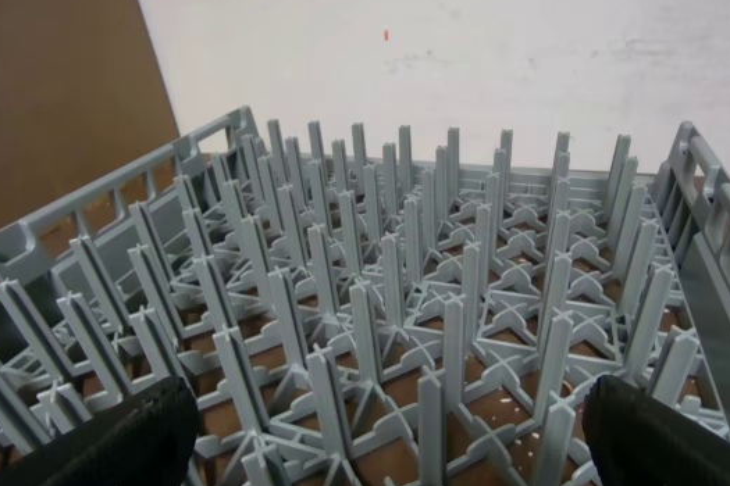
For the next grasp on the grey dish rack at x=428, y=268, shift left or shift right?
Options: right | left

right

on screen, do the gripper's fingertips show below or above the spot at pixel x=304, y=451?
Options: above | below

above

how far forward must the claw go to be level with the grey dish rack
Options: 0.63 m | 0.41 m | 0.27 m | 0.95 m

0.27 m

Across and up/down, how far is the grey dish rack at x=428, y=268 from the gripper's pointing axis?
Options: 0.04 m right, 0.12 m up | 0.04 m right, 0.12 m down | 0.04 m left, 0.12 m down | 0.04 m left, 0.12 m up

0.04 m right, 0.12 m down

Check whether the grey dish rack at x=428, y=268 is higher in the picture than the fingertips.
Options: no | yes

yes

